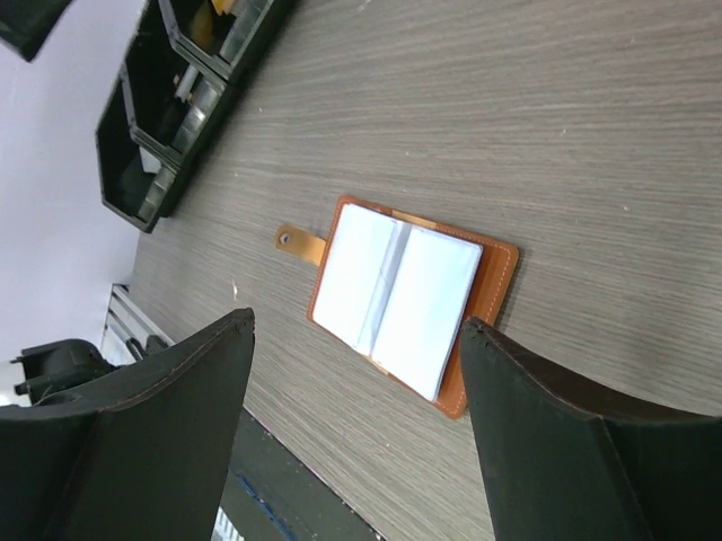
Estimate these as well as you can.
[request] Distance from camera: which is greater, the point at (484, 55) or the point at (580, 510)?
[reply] The point at (484, 55).
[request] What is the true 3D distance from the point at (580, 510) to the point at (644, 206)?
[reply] 17.4 cm.
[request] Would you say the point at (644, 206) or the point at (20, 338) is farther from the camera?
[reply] The point at (20, 338).
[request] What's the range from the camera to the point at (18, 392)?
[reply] 39.0 cm.
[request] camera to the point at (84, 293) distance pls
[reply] 71.1 cm.
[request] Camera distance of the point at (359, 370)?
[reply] 31.6 cm.
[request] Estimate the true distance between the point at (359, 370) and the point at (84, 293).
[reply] 59.9 cm.
